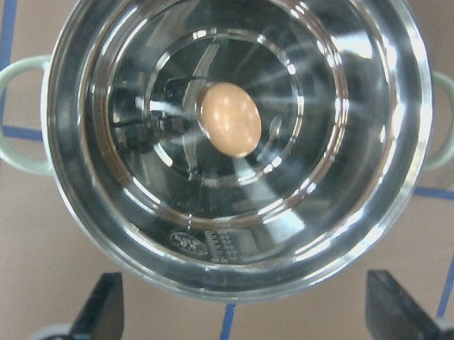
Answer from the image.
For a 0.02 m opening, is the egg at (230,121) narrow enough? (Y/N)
N

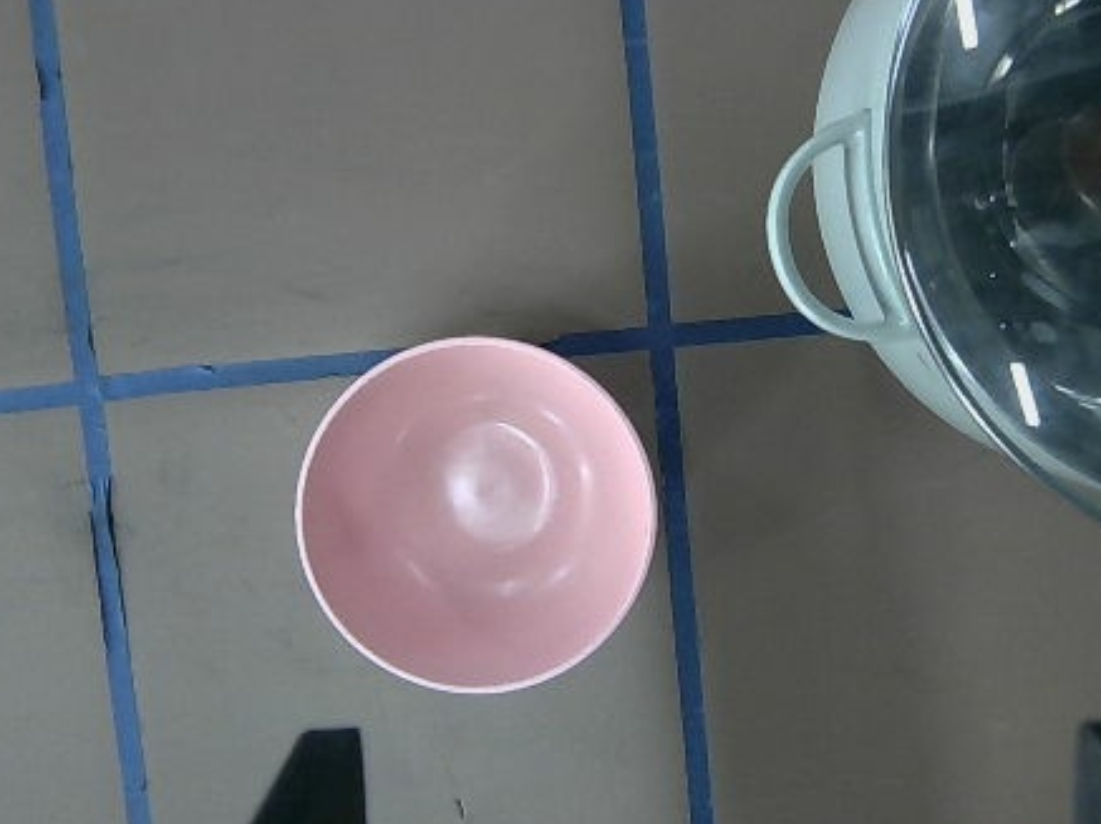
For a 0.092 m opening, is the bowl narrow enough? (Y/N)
N

